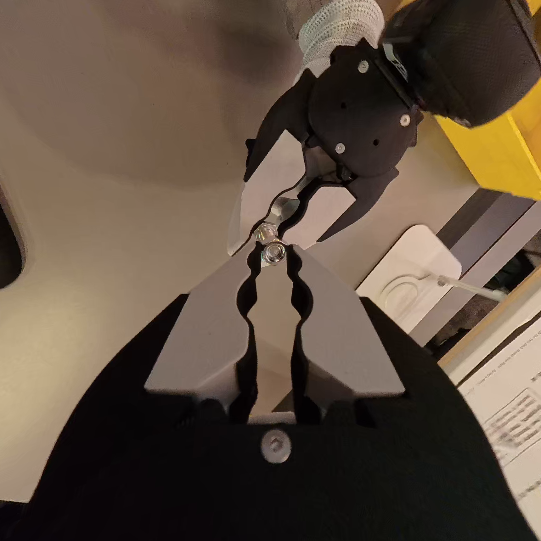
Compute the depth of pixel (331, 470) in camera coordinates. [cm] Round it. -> Maybe 5 centimeters.
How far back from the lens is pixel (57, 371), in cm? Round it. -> Somewhere near 36 centimeters.
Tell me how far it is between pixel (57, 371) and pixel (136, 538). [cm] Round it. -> That's roughly 43 centimeters.
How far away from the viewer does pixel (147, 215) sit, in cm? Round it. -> Maybe 31 centimeters.
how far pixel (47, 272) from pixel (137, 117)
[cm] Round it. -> Approximately 21 centimeters.
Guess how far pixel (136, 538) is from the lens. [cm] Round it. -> Approximately 4 centimeters.
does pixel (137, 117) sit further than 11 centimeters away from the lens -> yes
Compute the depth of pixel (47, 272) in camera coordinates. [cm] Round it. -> Looks like 31 centimeters.
